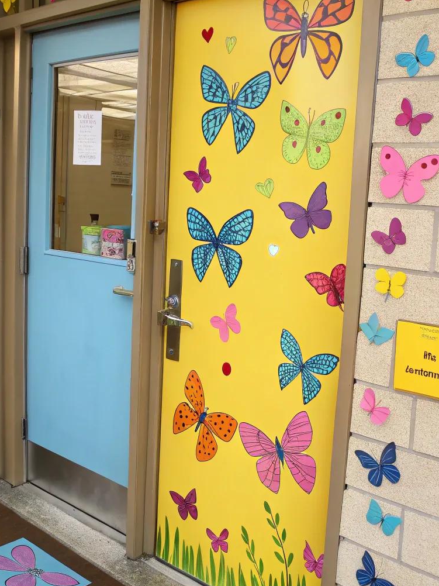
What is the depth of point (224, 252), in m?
2.061
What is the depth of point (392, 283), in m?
1.552
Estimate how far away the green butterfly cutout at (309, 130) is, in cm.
181.5
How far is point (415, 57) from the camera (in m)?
1.475
